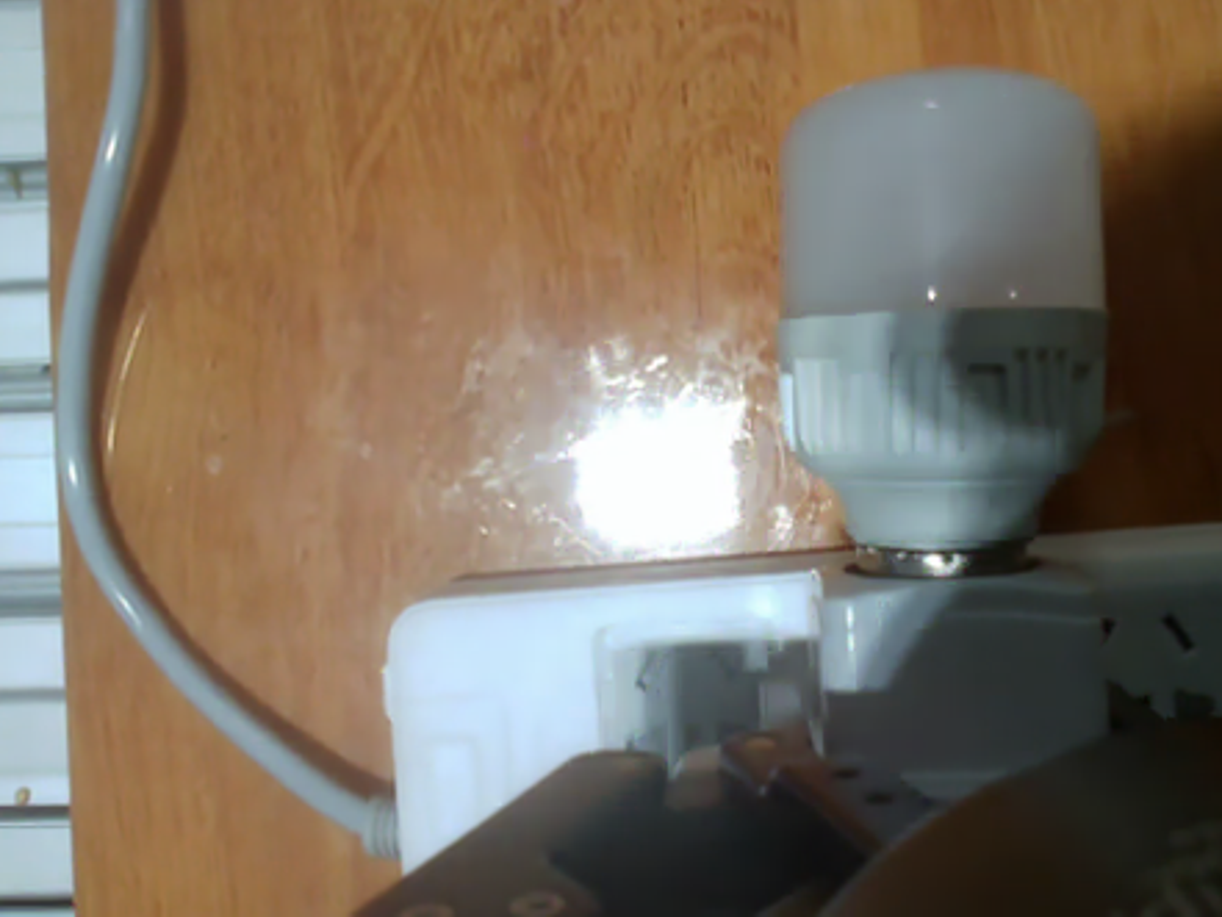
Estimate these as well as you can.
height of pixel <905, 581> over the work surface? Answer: Its height is 0.089 m.
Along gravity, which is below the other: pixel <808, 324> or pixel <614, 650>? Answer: Pixel <614, 650> is lower.
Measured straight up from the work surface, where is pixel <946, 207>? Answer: It's 0.093 m up.
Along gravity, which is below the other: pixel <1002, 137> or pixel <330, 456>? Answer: It's pixel <330, 456>.
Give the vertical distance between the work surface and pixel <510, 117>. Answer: Its height is 0.000 m.
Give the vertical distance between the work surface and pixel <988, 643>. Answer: It's 0.093 m up.
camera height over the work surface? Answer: It's 0.267 m up.
